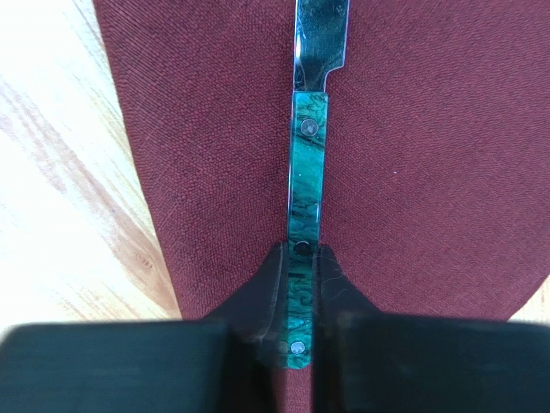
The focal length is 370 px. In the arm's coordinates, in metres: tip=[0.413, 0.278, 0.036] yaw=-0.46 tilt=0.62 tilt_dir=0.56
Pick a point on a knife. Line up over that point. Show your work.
Knife: pixel (308, 165)
Going straight down, the gripper lands at: (286, 237)
Error right in the image ≈ 0.003 m
Error up in the image ≈ 0.036 m
Image right, in the arm's axes = (cos(yaw), sin(yaw)) = (cos(-0.46), sin(-0.46)) = (0.896, -0.444)
Image up, in the arm's axes = (-sin(yaw), cos(yaw)) = (0.444, 0.896)
Move = error right × image right + error up × image up = 0.003 × (0.896, -0.444) + 0.036 × (0.444, 0.896) = (0.019, 0.031) m
Target = tip + move = (0.413, 0.278) + (0.019, 0.031) = (0.432, 0.309) m
Distance to move = √(0.019² + 0.031²) = 0.036 m
Lined up to begin with (within 0.02 m)? 0.036 ≥ 0.02, so no
